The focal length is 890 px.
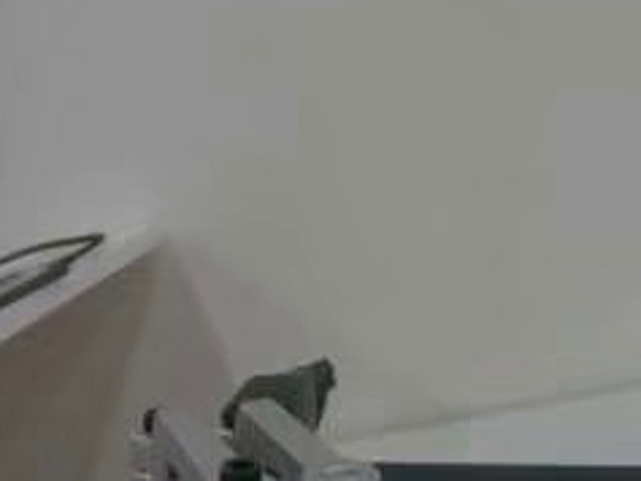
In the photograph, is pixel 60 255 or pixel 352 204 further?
pixel 352 204

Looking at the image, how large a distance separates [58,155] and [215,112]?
5.52 inches

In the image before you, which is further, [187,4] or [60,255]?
[187,4]

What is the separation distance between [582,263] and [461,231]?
102mm

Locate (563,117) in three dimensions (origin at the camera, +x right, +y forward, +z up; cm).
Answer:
(19.2, 67.8, 9.6)

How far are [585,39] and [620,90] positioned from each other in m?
0.05

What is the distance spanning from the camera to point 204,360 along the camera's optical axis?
0.79 metres

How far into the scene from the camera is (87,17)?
75.5 centimetres

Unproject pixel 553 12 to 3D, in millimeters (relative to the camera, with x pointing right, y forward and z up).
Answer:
(181, 664, 178)

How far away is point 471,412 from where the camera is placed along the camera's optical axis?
0.74 meters

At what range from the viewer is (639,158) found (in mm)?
670

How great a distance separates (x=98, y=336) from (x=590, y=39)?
48.1 cm

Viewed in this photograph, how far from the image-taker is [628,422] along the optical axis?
0.65 meters

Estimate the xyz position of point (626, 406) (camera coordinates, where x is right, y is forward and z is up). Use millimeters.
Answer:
(238, 676, -130)

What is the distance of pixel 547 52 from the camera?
2.203ft

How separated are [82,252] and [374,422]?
0.28m

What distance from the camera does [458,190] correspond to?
710 mm

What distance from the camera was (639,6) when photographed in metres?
0.65

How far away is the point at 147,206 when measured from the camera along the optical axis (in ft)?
2.54

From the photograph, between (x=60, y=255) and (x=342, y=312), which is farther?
(x=342, y=312)

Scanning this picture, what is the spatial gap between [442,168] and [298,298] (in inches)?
6.39
